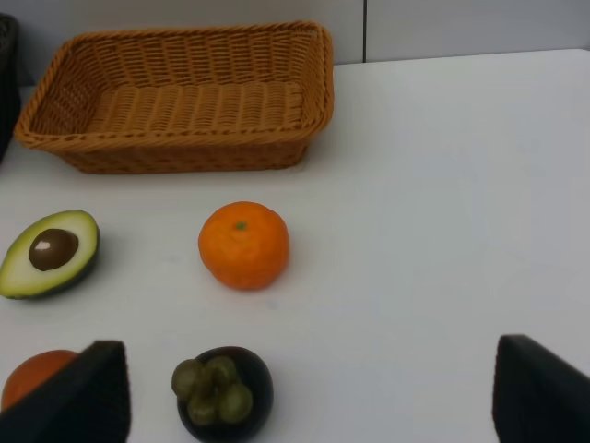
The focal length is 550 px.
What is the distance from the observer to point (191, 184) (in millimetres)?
558

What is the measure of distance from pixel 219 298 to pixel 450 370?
18.8 centimetres

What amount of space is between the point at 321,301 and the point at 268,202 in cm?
12.6

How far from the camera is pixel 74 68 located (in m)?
0.634

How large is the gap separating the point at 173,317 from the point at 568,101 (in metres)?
0.453

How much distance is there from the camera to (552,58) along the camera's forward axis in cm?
63.9

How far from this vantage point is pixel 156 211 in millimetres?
536

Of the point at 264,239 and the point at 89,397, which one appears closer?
the point at 89,397

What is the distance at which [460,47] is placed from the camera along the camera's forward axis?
2.141 feet

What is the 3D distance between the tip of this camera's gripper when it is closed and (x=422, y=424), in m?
0.284

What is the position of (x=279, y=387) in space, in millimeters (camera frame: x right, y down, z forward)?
(-10, 116, 400)

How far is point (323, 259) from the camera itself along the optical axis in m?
0.475

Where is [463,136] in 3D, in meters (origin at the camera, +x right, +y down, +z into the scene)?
(0.172, -0.090, 0.565)

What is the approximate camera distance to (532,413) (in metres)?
0.101

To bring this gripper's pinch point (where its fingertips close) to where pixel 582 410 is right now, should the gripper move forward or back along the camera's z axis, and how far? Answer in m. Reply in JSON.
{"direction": "back", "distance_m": 0.033}

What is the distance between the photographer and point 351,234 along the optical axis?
49.0 centimetres

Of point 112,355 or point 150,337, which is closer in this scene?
point 112,355

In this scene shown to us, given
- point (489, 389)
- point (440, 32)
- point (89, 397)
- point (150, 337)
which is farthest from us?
point (440, 32)

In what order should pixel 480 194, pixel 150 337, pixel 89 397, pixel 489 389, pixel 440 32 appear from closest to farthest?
pixel 89 397 → pixel 489 389 → pixel 150 337 → pixel 480 194 → pixel 440 32

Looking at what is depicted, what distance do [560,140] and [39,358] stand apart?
1.622ft

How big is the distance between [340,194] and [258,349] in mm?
177

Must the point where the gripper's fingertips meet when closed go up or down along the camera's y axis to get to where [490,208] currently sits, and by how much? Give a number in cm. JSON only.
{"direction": "up", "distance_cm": 4.6}

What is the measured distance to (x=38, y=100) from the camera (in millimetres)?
571

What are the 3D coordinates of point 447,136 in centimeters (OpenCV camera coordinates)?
(15.7, -9.1, 56.7)

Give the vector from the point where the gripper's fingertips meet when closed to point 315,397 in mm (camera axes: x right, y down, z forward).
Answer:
(11, 90, 272)

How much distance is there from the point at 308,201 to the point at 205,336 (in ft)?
0.536
